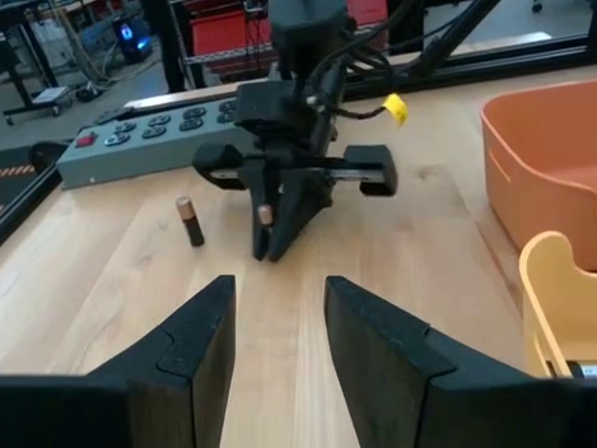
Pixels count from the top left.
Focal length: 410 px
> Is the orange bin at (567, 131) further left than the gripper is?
no
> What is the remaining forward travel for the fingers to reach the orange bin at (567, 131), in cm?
25.3
